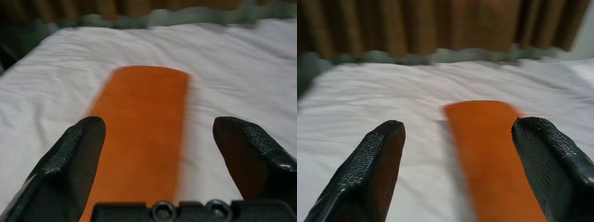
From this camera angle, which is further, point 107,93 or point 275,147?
point 107,93

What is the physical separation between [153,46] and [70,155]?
76.9 cm

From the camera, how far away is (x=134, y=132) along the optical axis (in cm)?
30.0

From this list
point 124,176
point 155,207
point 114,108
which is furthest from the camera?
point 114,108

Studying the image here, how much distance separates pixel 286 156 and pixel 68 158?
0.07 metres

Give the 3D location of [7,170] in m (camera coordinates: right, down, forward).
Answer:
(-0.290, 0.124, 0.388)

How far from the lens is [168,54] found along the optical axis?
2.363 feet

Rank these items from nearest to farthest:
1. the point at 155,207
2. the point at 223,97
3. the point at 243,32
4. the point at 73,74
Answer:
the point at 155,207 < the point at 223,97 < the point at 73,74 < the point at 243,32

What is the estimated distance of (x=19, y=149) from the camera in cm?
42.5

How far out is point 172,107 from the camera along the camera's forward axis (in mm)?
367

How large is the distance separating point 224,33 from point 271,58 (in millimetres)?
265

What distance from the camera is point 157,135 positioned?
30.3 centimetres

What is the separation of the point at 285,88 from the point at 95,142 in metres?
0.57

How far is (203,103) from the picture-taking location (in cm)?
49.3

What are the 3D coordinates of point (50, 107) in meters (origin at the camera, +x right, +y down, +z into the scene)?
(-0.275, -0.008, 0.530)

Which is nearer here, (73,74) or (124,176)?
(124,176)

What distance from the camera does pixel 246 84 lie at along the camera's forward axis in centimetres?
53.6

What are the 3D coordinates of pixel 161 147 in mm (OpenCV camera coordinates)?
(21, 59, 290)

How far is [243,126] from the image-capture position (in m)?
0.08

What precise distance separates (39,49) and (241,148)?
100.9 centimetres

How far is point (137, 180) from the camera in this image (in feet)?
0.80

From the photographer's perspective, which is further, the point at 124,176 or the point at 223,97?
the point at 223,97

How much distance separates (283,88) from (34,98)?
2.330ft
